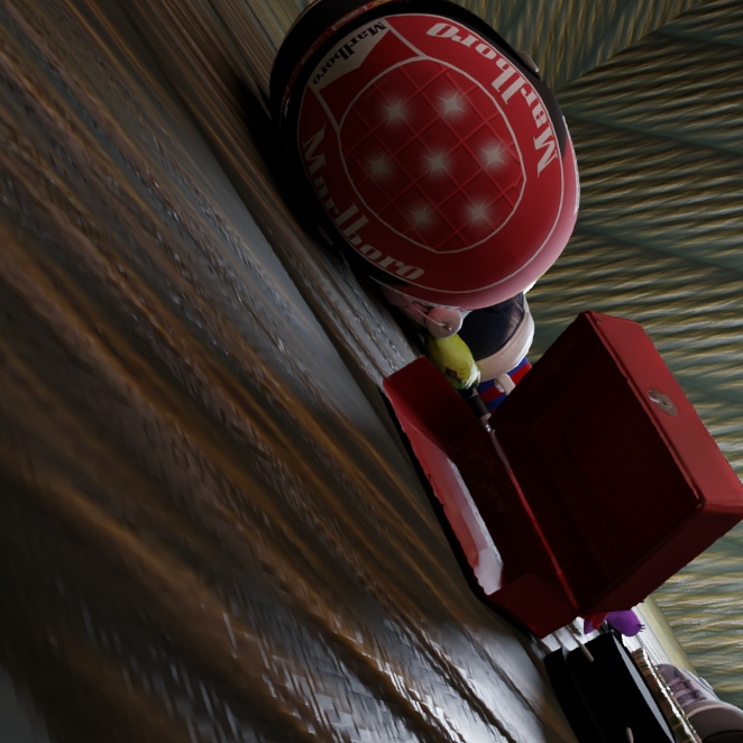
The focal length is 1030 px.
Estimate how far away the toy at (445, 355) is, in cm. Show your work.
Endpoints: (422, 322), (477, 387)
Real span ≈ 7.9 cm
Span in the image = √((477 - 422)² + (387 - 322)²) = 85 px
Distance from the camera = focal length · real span / span in the image = 1030 · 7.9 / 85 = 95.7 cm
